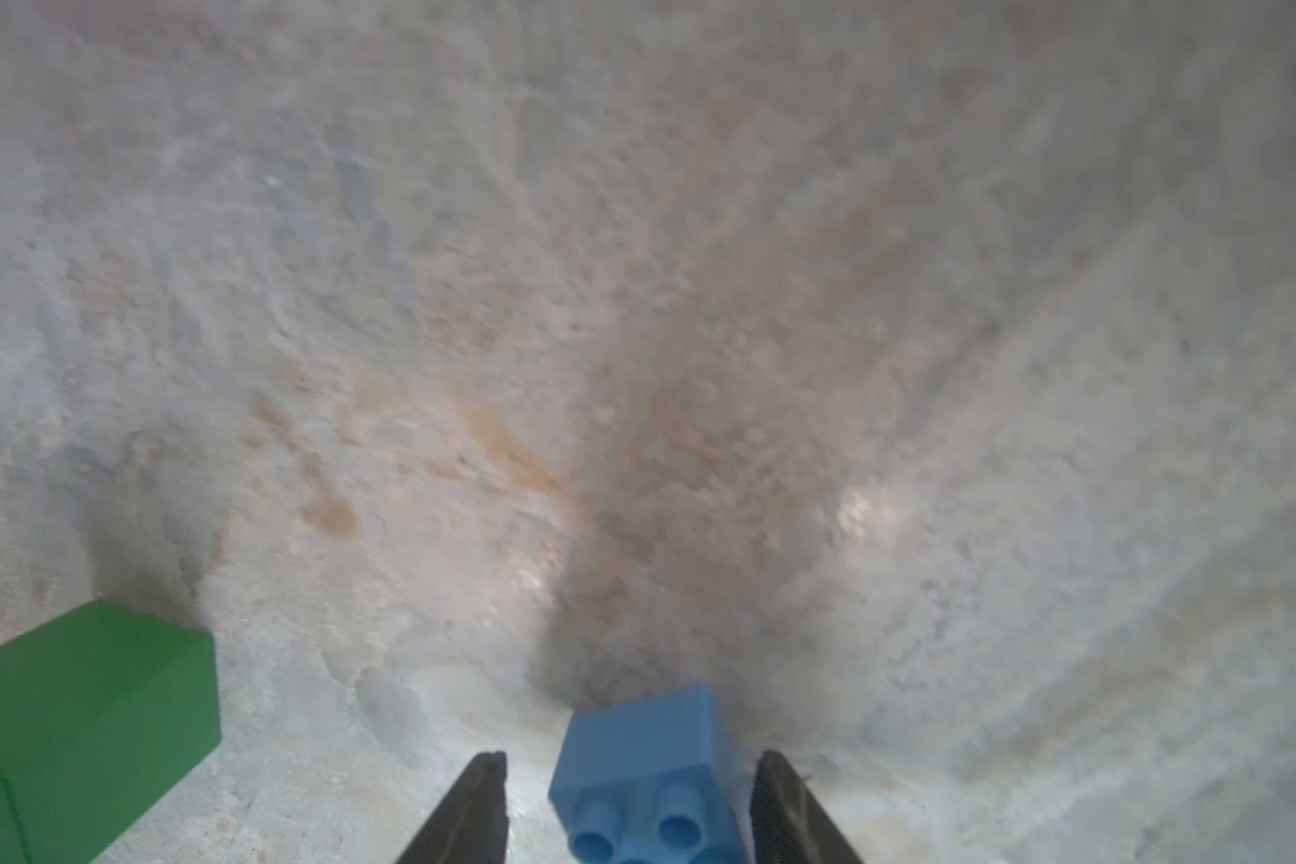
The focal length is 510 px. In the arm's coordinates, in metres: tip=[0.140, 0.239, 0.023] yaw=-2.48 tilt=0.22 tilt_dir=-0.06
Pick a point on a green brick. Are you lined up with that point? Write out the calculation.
Green brick: pixel (79, 712)
Where the gripper would land: (631, 770)
Offset right in the image ≈ -0.106 m
Offset up in the image ≈ 0.008 m
Image right, in the arm's axes = (cos(yaw), sin(yaw)) = (cos(-2.48), sin(-2.48)) = (-0.789, -0.614)
Image up, in the arm's axes = (-sin(yaw), cos(yaw)) = (0.614, -0.789)
Move = offset right · image right + offset up · image up = -0.106 · (-0.789, -0.614) + 0.008 · (0.614, -0.789) = (0.089, 0.059) m
Target = tip + move = (0.140, 0.239) + (0.089, 0.059) = (0.229, 0.298) m
Length of the move = √(0.089² + 0.059²) = 0.107 m
Lined up (within 0.02 m)? 0.107 ≥ 0.02, so no
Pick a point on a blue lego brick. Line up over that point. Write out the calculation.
Blue lego brick: pixel (645, 793)
Where the gripper would land: (631, 770)
Offset right in the image ≈ 0.004 m
Offset up in the image ≈ 0.005 m (measured parallel to the ground, though from here the point appears below the landing spot)
Image right, in the arm's axes = (cos(yaw), sin(yaw)) = (cos(-2.48), sin(-2.48)) = (-0.789, -0.614)
Image up, in the arm's axes = (-sin(yaw), cos(yaw)) = (0.614, -0.789)
Move = offset right · image right + offset up · image up = 0.004 · (-0.789, -0.614) + 0.005 · (0.614, -0.789) = (0.000, -0.006) m
Target = tip + move = (0.140, 0.239) + (0.000, -0.006) = (0.140, 0.233) m
Length of the move = √(0.000² + (-0.006)²) = 0.006 m
Already lined up (within 0.02 m)? 0.006 < 0.02, so yes
